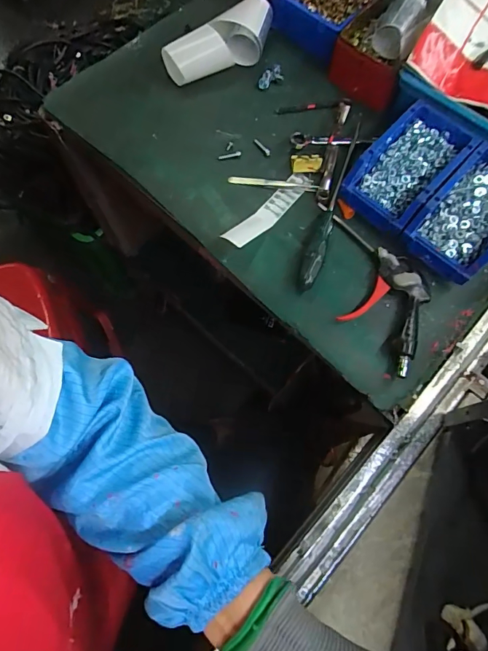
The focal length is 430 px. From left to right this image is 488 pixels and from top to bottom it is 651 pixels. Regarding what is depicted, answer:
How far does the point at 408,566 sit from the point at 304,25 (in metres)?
0.774

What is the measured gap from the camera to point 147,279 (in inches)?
42.96

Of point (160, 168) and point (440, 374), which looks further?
point (160, 168)

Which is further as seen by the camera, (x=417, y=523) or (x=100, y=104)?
(x=100, y=104)

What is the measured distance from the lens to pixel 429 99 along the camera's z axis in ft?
1.887

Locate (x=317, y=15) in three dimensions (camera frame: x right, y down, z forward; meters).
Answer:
(0.116, -0.488, 0.654)

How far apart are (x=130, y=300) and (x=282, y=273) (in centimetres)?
71.2

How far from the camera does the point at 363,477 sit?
50.4 centimetres

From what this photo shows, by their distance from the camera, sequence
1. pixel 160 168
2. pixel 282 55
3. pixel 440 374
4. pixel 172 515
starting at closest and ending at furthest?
pixel 172 515 < pixel 440 374 < pixel 160 168 < pixel 282 55

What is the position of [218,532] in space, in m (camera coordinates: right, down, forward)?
(-0.015, 0.121, 0.255)

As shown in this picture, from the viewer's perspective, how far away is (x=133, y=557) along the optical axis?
26.6 cm

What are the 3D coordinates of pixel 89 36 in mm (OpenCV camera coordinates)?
(-399, -747, 1071)

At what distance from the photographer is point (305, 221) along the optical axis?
1.942 feet

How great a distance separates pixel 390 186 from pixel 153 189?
33.1 centimetres

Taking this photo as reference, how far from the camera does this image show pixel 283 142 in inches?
24.79

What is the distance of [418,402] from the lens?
534 mm

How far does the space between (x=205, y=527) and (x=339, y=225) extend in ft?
1.502

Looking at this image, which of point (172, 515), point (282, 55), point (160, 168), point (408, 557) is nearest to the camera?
point (172, 515)

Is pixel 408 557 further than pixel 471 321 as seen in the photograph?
No

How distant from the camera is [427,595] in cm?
46.2

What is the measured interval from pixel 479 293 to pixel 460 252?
6.4 cm

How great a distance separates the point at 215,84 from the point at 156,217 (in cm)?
24.1

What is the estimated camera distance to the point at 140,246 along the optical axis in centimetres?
101.5
